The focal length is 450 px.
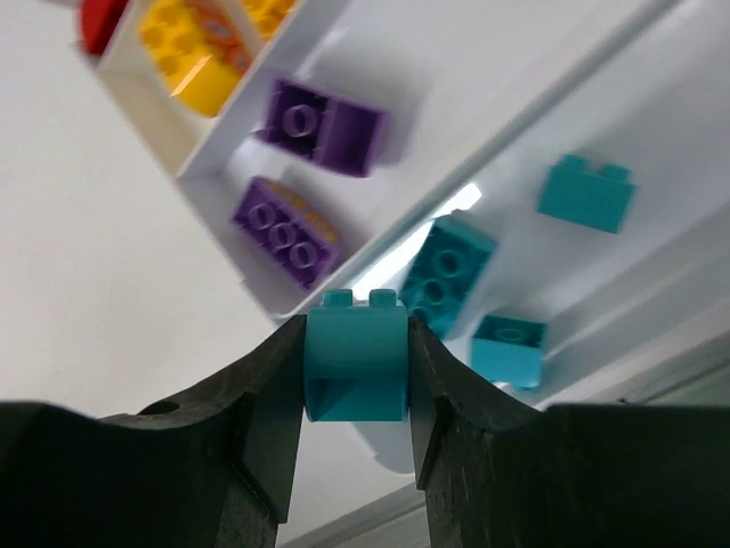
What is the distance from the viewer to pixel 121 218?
1.080 feet

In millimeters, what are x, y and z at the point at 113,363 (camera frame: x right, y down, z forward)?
(-224, 79, 380)

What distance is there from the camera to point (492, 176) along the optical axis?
0.689 ft

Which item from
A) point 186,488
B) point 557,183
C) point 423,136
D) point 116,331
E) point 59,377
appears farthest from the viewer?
point 59,377

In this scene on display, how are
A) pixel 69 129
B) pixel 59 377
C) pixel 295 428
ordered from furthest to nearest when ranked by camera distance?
pixel 59 377 > pixel 69 129 > pixel 295 428

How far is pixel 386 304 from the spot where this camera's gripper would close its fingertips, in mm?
16

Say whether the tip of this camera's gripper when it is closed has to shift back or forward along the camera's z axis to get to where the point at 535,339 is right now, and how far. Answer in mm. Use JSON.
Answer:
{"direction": "forward", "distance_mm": 53}

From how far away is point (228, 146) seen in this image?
255 millimetres

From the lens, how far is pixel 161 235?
0.316 m

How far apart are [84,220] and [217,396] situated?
0.338 meters

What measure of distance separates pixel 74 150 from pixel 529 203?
0.328 m

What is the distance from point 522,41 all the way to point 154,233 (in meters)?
0.265

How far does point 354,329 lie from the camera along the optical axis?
132 mm

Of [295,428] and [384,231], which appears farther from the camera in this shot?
[384,231]

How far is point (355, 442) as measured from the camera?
11.39 inches

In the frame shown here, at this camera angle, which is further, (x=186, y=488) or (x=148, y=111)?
(x=148, y=111)

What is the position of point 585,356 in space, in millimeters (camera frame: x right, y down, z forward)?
(94, 38, 199)

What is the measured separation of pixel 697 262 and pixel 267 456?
187mm

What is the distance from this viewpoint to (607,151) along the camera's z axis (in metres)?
0.188

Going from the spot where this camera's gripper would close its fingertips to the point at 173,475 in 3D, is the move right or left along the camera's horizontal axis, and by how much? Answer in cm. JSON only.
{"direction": "left", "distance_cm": 1.8}

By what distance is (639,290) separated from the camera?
19.7cm

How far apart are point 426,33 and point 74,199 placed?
300 mm

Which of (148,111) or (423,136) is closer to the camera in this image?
(423,136)

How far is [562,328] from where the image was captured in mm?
214

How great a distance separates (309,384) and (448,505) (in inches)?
2.97

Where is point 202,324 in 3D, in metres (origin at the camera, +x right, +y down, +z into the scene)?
(-0.124, 0.039, 0.321)

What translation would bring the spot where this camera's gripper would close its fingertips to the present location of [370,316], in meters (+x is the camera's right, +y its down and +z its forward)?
(0.004, -0.005, -0.015)
